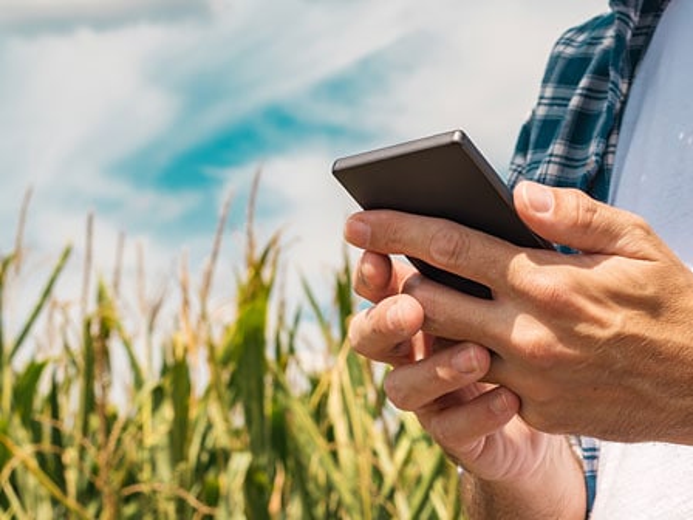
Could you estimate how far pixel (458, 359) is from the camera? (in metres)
0.769 metres, roughly.
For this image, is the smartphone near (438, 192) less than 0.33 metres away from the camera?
nope
